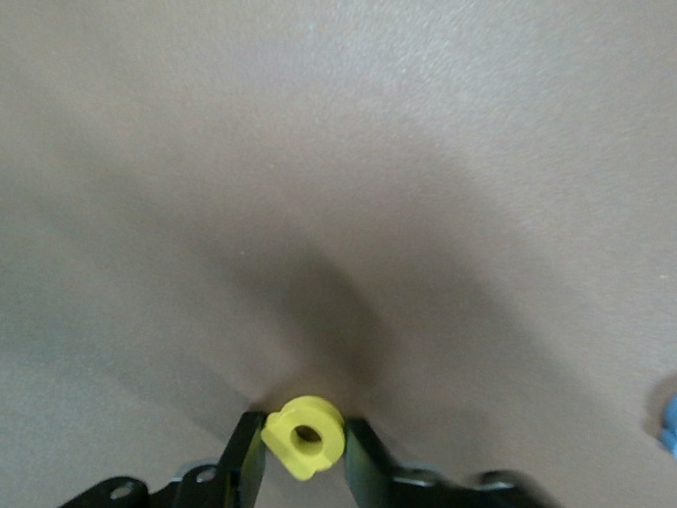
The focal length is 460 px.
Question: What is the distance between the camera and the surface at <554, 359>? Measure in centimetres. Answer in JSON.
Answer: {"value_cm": 13.8}

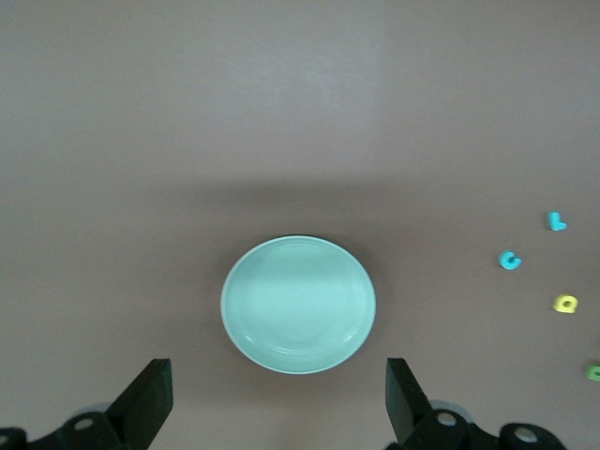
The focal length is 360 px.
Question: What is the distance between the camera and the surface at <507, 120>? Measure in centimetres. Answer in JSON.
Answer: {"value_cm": 43.4}

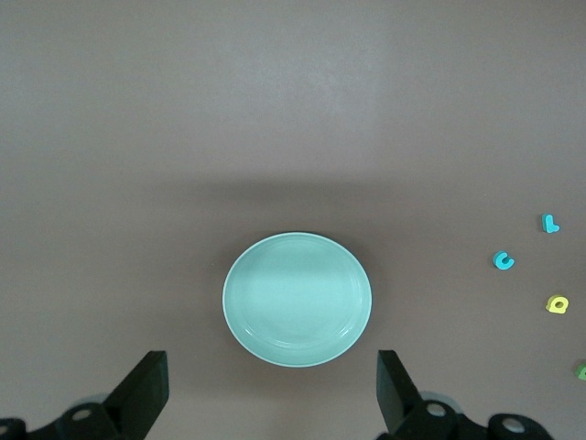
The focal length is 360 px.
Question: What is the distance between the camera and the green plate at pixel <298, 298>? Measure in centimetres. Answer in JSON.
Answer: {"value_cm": 49.4}

